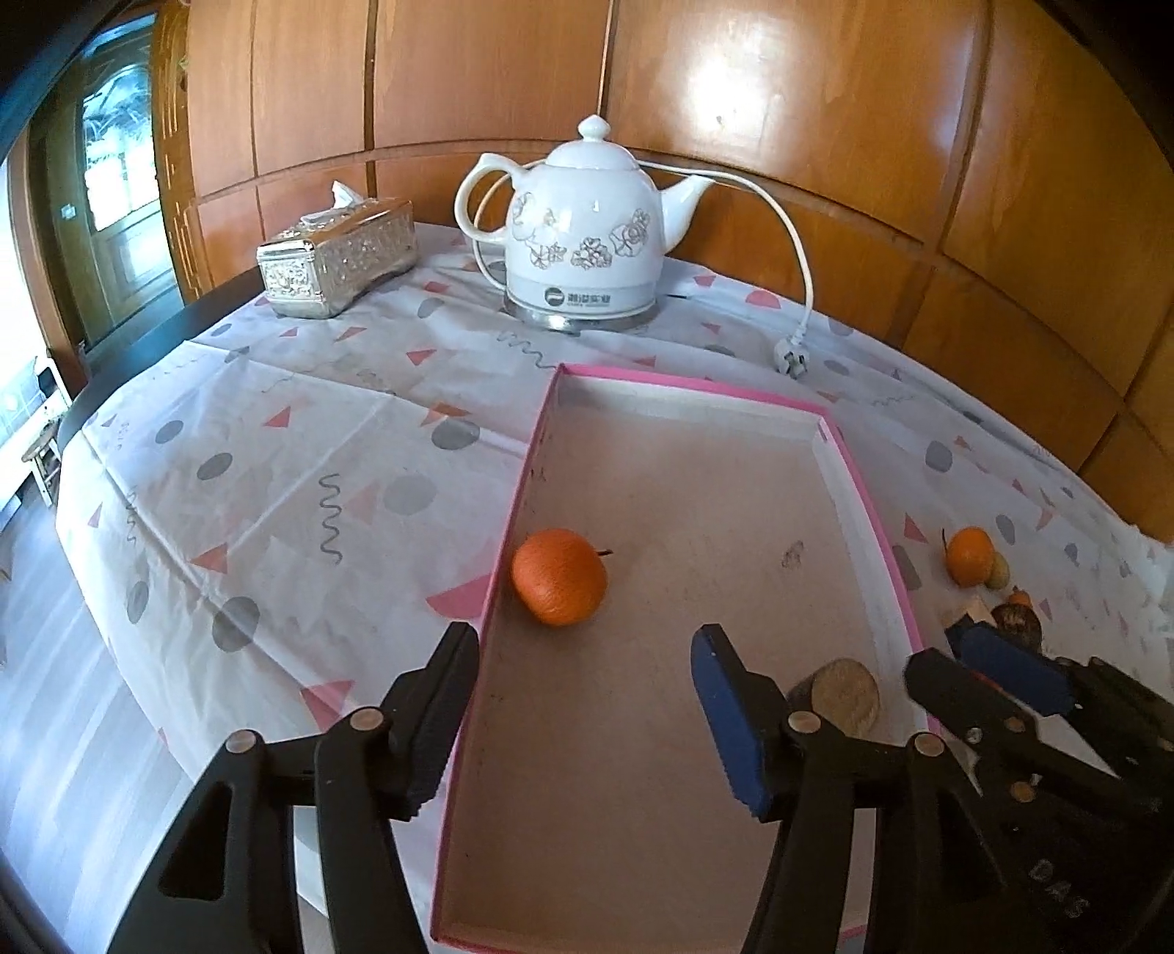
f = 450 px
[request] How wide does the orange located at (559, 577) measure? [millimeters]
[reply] 38 mm
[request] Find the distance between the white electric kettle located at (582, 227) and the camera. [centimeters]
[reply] 30.9 cm
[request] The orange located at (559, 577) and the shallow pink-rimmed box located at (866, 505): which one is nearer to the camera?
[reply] the orange
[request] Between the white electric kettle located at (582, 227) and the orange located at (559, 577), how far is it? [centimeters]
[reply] 29.0 cm
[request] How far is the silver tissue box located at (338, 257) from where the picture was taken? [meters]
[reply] 0.362 m
